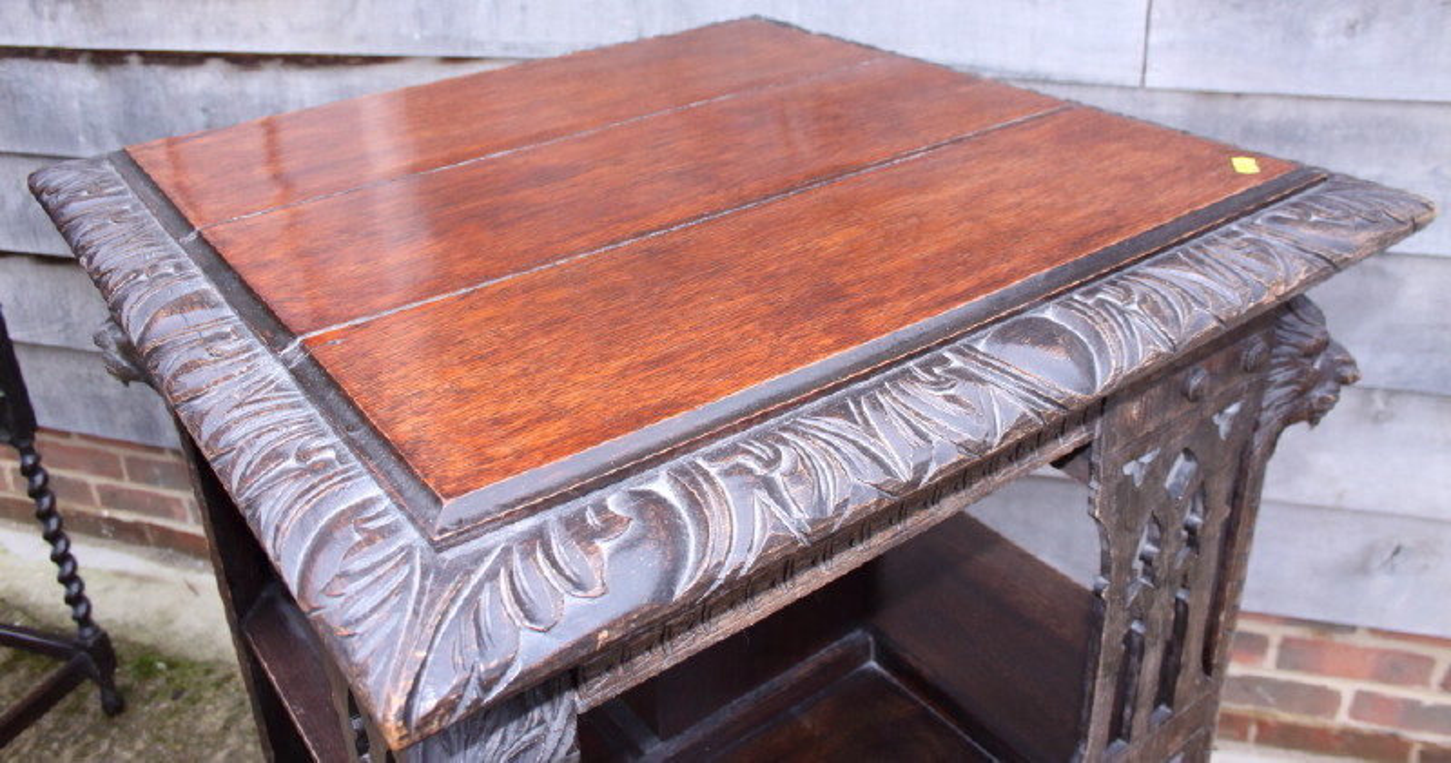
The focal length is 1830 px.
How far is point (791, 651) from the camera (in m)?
2.194
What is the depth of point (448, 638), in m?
1.292
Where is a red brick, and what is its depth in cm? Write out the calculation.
Position in the image: (1355, 662)
Opposite edges: (1281, 651), (1433, 669)
Apparent size = √((1433 − 1281)² + (669 − 651)²) = 153 px
Physical size ≈ 21.0 cm
Depth = focal length × physical size ÷ apparent size = 1830 × 21.0 ÷ 153 = 251.2 cm
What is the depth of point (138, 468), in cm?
289.9
